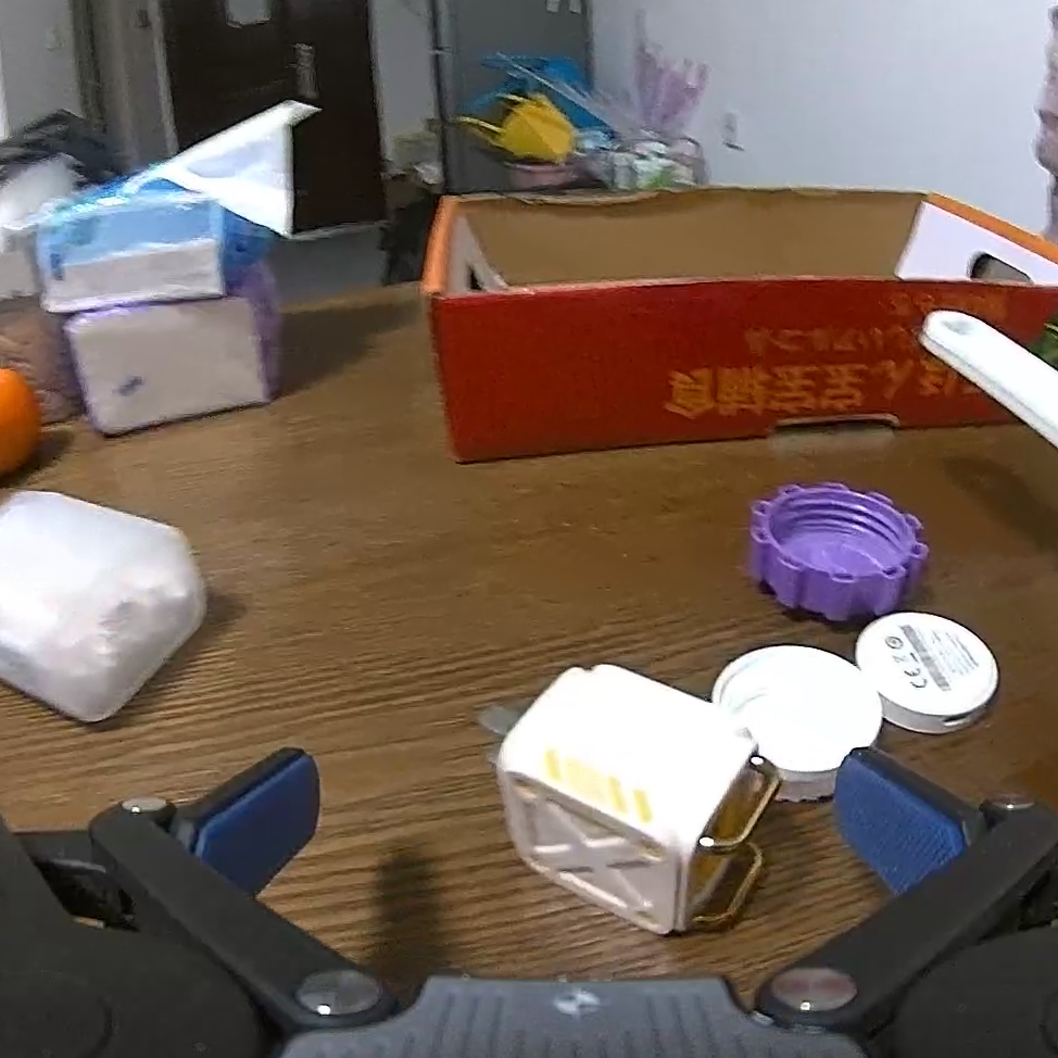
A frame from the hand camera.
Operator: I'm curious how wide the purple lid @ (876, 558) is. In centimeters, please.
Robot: 5.3
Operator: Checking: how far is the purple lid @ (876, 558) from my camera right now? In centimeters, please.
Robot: 24.2
